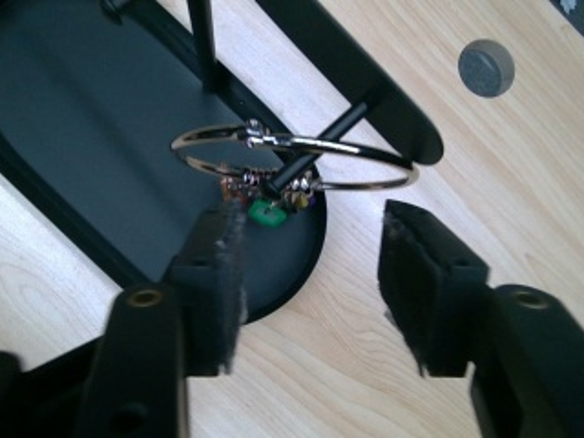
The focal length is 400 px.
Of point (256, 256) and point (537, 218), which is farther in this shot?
point (537, 218)

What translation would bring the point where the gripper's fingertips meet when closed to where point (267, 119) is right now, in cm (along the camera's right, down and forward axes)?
(-2.4, -8.1, 18.5)

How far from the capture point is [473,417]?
0.31 meters

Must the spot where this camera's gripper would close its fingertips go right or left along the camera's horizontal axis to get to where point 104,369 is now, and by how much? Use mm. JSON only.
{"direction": "left", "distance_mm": 31}

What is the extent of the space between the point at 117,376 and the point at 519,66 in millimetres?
385

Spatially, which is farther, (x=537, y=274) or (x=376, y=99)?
(x=537, y=274)

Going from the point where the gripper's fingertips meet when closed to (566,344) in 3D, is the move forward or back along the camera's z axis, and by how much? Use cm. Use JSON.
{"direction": "back", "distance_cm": 5.4}

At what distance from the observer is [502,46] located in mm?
335

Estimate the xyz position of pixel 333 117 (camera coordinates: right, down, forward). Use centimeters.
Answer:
(3.2, -7.9, 31.1)

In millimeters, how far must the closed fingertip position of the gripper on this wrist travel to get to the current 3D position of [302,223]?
188

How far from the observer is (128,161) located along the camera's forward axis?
0.29 meters

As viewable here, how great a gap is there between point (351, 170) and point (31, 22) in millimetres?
261

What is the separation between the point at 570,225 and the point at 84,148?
1.275 feet

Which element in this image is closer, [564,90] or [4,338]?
[4,338]

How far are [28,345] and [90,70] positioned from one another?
0.20 meters

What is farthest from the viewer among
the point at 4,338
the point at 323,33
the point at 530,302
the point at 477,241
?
the point at 477,241

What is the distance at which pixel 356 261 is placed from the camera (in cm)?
30.7

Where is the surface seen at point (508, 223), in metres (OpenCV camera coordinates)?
(0.175, 0.004, 0.327)

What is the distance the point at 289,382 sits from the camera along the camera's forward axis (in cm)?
29.5

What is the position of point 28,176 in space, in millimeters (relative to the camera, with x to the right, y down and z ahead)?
(-189, -31, 277)

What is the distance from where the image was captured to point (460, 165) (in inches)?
12.76

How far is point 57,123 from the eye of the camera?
0.923 feet

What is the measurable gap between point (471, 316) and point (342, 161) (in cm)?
24.5

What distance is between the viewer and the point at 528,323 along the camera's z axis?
0.206 ft

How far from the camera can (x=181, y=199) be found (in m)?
0.29

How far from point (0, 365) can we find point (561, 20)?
0.44 metres

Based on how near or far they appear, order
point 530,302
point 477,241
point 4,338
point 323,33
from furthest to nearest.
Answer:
point 477,241 → point 4,338 → point 323,33 → point 530,302
